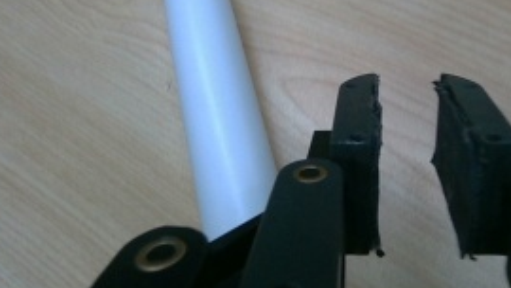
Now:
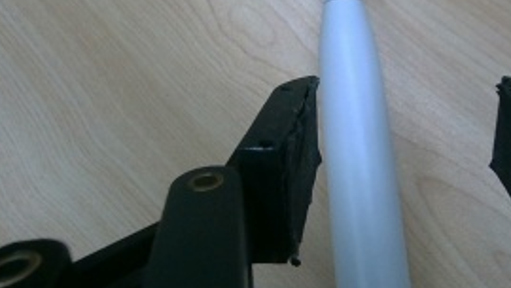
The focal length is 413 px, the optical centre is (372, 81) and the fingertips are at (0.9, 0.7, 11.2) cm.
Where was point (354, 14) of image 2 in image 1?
out of view
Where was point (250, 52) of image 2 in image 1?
[108, 12]
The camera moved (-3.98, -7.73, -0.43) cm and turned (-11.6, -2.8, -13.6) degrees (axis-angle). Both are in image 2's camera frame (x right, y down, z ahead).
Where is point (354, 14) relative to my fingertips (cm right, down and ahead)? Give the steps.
Match in image 1: out of view, so can't triangulate
Depth ≈ 15.6 cm
Right of the camera = (x − centre x) × depth ÷ focal length = (354 − 372) × 15.6 ÷ 413 = -0.7 cm
Down from the camera = (y − centre y) × depth ÷ focal length = (14 − 81) × 15.6 ÷ 413 = -2.5 cm
Offset = (right, down, depth) − fingertips = (-0.7, -2.5, 15.6) − (0.9, 0.7, 11.2) = (-1.6, -3.2, 4.4) cm
Would closing now pinch that exact spot? no
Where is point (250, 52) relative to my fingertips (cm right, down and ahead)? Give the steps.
Match in image 1: (108, 12)
Lens distortion: small
Corrected for the turn = (108, 12) rotated by (11.6, 2.8, 13.6) degrees = (152, -136)
Disparity in y = -136 − 52 = -188 px
Pixels from centre = -136 − 81 = -217 px
Depth = (focal length × move down − pixels from centre × move ahead) ÷ disparity = (413 × (-7.73) − (-217) × (-0.43)) ÷ (-188) = (-3192.49 − 93.31) ÷ (-188) = -3285.8 ÷ (-188) = 17.5 cm
Right of the camera = (x − centre x) × depth ÷ focal length = (250 − 372) × 17.5 ÷ 413 = -5.2 cm
Down from the camera = (y − centre y) × depth ÷ focal length = (52 − 81) × 17.5 ÷ 413 = -1.2 cm
Offset = (right, down, depth) − fingertips = (-5.2, -1.2, 17.5) − (0.9, 0.7, 11.2) = (-6.1, -1.9, 6.3) cm
Would closing now pinch that exact spot? no
